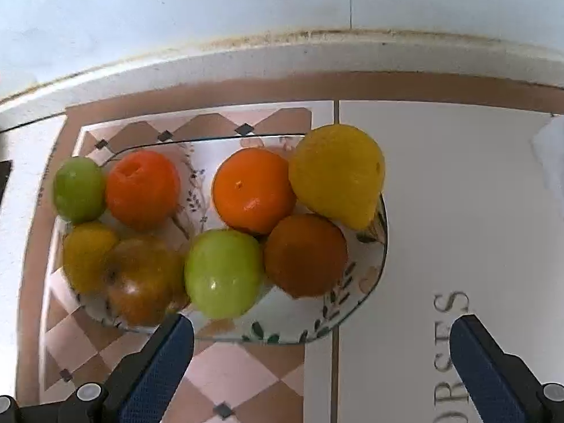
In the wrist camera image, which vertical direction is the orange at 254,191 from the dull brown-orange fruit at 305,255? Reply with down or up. up
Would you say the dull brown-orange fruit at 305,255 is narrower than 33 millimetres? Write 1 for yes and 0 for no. 0
